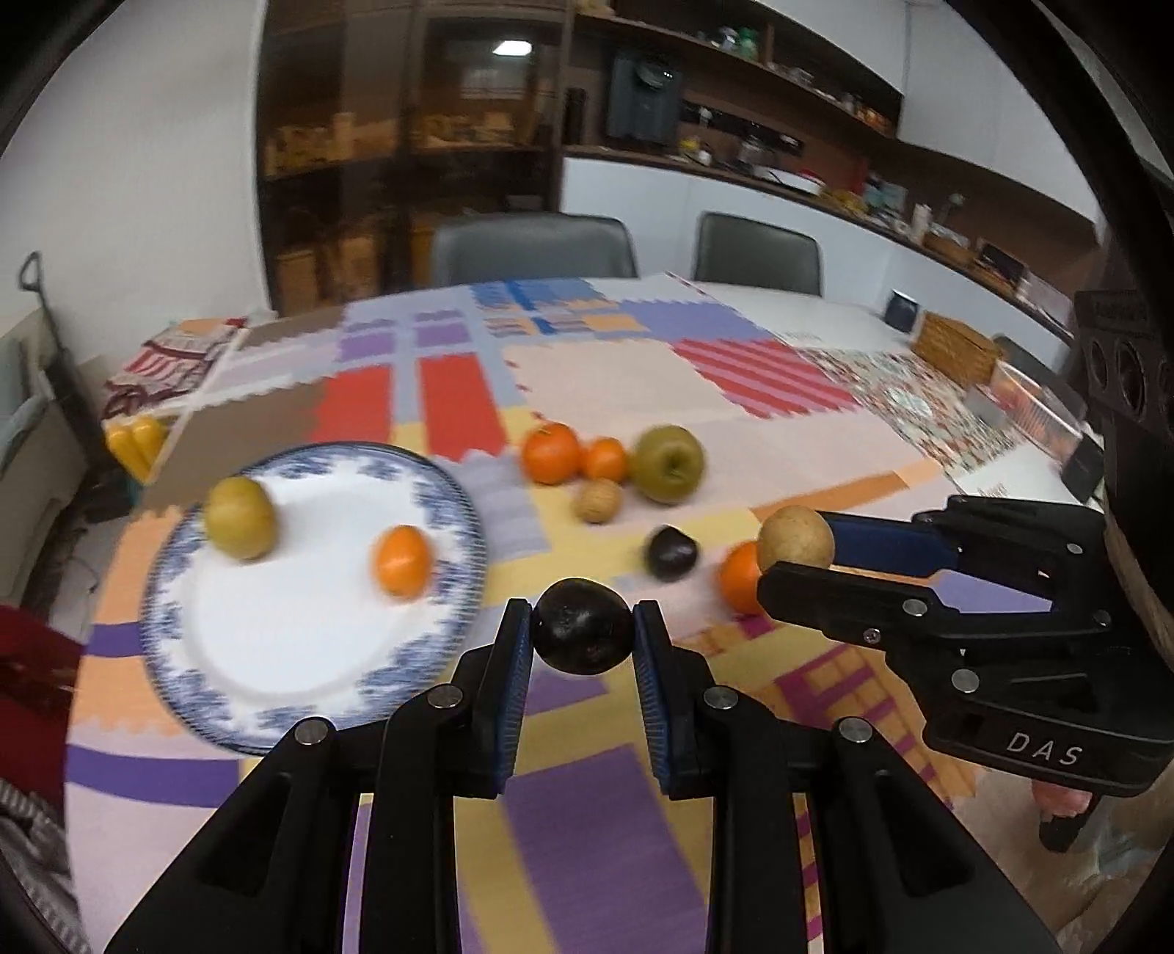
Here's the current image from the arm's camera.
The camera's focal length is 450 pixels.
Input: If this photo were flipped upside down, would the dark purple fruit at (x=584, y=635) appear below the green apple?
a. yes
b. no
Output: b. no
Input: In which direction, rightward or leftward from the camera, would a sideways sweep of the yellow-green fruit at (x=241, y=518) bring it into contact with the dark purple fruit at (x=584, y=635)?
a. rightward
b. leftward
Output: a. rightward
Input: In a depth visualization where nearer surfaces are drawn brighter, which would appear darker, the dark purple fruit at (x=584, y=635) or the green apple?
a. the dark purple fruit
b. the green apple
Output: b. the green apple
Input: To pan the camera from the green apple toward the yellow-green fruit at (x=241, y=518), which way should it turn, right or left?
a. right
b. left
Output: b. left
